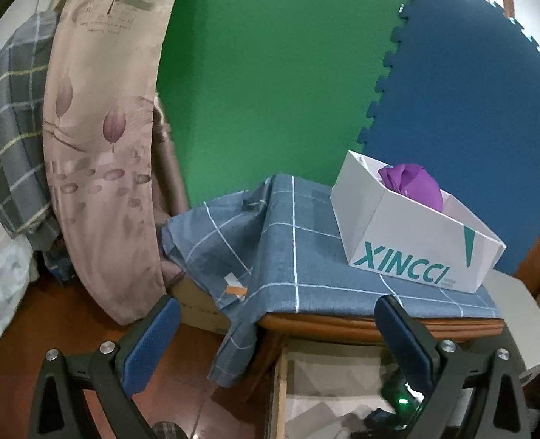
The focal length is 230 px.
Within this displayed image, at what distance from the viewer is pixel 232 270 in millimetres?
501

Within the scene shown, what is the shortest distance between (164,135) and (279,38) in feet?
1.301

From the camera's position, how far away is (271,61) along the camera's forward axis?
48.1 centimetres

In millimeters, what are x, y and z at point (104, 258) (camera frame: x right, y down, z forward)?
(-398, 89, 448)

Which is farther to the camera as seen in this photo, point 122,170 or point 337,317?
point 122,170

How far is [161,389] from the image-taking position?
436 mm

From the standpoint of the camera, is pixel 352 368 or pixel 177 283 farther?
pixel 177 283

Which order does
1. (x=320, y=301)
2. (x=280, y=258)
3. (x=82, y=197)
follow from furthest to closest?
(x=82, y=197)
(x=280, y=258)
(x=320, y=301)

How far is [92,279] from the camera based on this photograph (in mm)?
437

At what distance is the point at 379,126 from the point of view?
512 millimetres

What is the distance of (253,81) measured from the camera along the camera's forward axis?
20.23 inches

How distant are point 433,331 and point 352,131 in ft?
1.598

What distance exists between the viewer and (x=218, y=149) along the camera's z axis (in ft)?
1.978

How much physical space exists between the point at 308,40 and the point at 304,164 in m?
0.331

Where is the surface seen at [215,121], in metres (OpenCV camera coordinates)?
(-0.148, -0.263, 0.575)

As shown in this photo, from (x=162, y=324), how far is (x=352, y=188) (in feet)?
1.078

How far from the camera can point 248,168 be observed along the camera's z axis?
2.020 feet

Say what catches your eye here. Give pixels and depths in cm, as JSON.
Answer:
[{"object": "white box", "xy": [412, 237], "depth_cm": 25.6}, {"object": "checked cloth", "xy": [280, 245], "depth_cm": 29.5}]
